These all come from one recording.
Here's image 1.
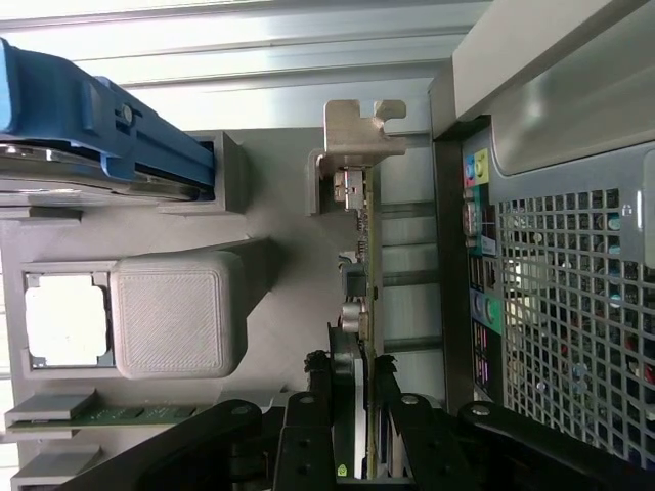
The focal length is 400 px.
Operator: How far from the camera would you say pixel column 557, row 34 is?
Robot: 9.9cm from the camera.
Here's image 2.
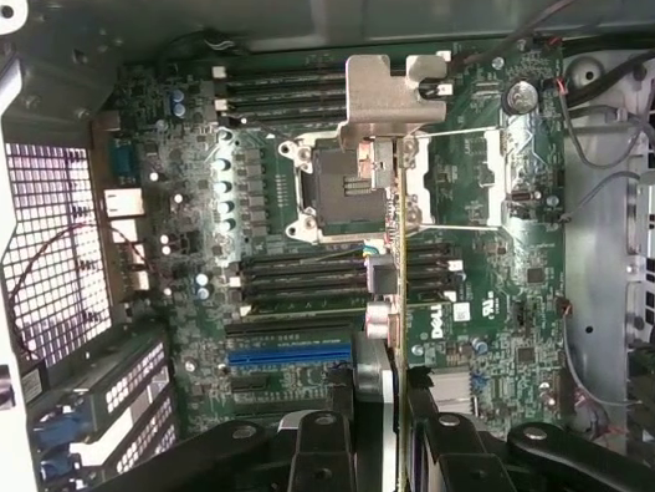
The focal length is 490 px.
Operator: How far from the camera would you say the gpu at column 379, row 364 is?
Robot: That's 14.6cm.
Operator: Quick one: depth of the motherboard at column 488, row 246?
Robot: Depth: 33.8cm.
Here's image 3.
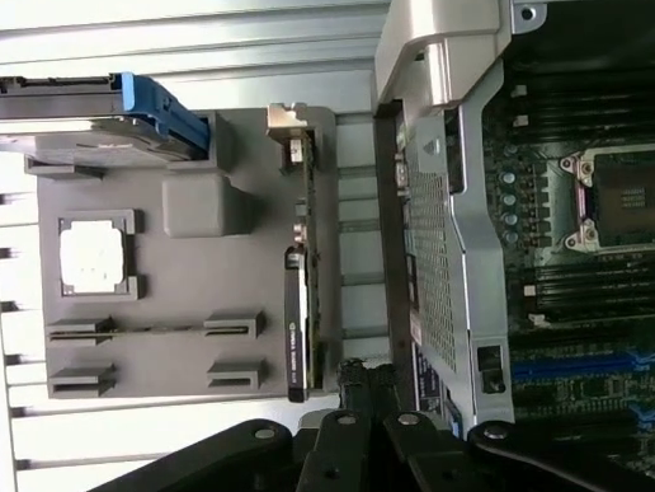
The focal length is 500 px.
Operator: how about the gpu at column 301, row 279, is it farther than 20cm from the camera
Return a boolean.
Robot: true
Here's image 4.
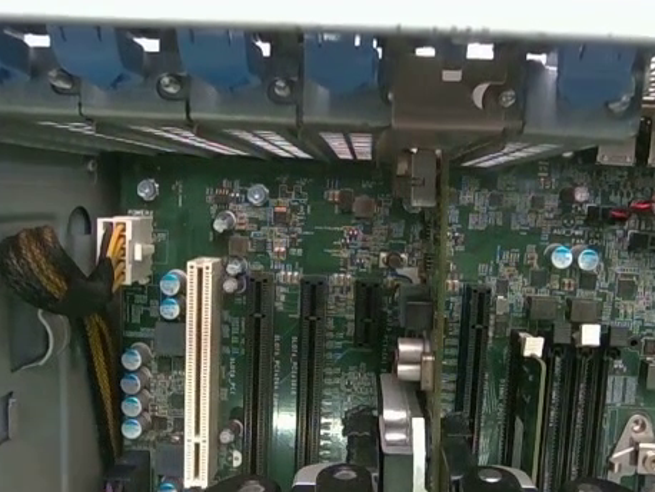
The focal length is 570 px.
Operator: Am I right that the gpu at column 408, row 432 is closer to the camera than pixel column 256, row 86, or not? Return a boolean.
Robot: false
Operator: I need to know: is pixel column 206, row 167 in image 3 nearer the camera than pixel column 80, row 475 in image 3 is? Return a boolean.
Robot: true
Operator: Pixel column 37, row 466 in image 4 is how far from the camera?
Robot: Roughly 18.6cm from the viewpoint.
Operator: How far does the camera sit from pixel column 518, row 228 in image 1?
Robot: 16.1cm.
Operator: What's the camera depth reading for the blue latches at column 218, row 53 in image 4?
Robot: Its depth is about 9.1cm.
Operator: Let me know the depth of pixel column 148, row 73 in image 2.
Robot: 32.9cm or so.
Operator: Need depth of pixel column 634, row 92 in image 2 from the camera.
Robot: 33.9cm from the camera.
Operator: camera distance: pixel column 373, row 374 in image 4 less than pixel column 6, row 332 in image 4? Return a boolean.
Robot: false
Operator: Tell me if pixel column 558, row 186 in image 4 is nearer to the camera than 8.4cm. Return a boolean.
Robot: false
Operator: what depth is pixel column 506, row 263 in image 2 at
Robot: I'd estimate 34.0cm.
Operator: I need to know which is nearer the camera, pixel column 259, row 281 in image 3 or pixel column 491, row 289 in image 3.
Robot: It's pixel column 491, row 289 in image 3.
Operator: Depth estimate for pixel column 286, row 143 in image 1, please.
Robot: About 22.5cm.
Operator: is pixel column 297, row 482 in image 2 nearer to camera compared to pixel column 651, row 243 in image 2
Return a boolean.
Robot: true
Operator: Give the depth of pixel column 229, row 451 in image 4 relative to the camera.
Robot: Pixel column 229, row 451 in image 4 sits about 22.4cm away.
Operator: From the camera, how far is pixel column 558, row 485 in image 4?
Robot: Looks like 21.2cm.
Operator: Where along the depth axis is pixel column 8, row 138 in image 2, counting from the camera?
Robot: Approximately 23.1cm.
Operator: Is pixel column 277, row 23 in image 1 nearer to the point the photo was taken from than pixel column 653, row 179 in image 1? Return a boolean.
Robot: false
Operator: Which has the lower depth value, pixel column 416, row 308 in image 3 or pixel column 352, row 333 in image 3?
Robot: Pixel column 416, row 308 in image 3 is closer.
